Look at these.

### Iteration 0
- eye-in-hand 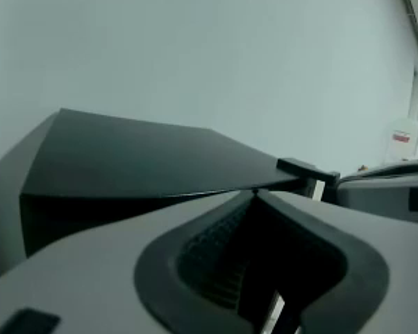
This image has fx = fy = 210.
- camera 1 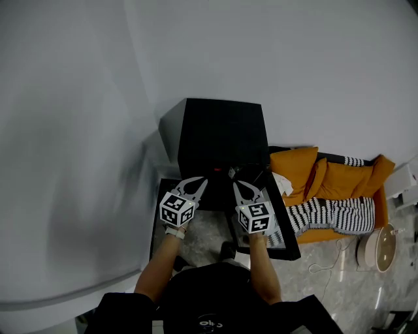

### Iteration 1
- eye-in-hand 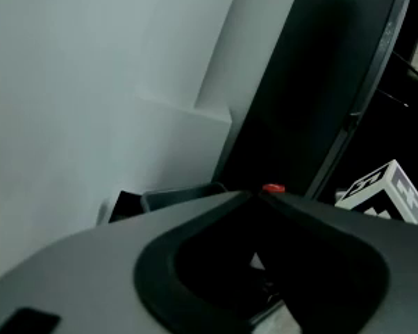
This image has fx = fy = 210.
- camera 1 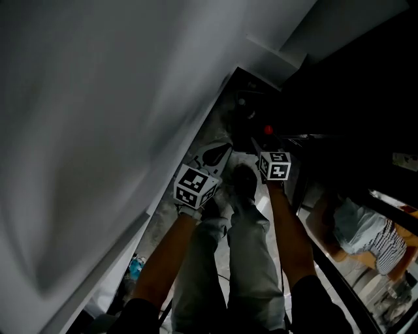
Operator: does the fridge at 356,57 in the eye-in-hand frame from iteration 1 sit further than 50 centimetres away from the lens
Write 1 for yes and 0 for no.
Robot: 0
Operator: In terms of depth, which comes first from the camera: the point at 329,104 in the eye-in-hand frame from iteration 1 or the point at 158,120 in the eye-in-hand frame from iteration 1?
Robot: the point at 329,104 in the eye-in-hand frame from iteration 1
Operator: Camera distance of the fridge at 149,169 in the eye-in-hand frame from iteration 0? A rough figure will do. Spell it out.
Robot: twenty-four centimetres
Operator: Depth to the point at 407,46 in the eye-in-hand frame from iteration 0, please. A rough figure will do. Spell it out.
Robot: one hundred fifty-seven centimetres
